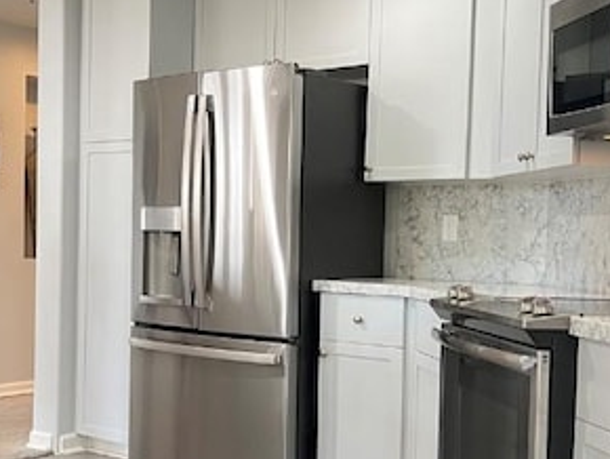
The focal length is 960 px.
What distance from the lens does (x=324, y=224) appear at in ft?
13.1

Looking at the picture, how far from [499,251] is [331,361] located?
0.83 meters

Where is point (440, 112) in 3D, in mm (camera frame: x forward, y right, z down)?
(3943, 534, -463)

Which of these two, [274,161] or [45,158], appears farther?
[45,158]

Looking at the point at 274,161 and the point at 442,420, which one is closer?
the point at 442,420

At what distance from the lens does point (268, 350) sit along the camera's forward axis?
3.86m

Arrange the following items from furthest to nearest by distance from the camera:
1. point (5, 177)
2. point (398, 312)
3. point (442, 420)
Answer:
1. point (5, 177)
2. point (398, 312)
3. point (442, 420)

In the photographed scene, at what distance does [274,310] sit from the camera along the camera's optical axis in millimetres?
3868

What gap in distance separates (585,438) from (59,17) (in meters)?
3.39

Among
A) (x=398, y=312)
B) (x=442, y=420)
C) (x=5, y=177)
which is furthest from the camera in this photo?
(x=5, y=177)

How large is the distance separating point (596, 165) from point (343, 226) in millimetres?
1264

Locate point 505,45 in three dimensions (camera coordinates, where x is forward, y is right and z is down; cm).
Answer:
(363, 72, -67)

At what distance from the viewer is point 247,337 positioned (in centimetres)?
393

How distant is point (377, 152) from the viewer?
4113 millimetres

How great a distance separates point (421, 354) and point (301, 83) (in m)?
1.17

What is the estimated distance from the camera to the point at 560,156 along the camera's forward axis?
3.14 metres

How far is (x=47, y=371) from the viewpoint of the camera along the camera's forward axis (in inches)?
183

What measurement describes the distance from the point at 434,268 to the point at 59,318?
1.82m

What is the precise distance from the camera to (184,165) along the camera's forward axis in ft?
13.4

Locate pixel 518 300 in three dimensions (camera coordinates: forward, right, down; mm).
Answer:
(2881, 619, 209)

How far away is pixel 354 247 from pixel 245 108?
77 centimetres

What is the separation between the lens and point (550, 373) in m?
2.32
